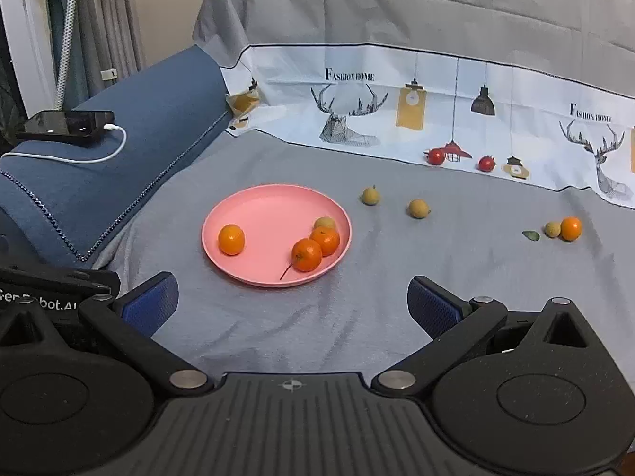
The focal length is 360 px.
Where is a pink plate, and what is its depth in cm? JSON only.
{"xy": [274, 215], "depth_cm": 52.3}
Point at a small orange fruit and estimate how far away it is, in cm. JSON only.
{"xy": [232, 236], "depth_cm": 44.9}
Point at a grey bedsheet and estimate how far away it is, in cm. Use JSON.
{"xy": [350, 319], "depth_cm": 37.5}
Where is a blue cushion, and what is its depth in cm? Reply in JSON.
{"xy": [171, 108], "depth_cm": 59.4}
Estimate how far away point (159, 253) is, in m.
0.458
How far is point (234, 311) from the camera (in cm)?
38.9
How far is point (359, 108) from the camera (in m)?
0.771
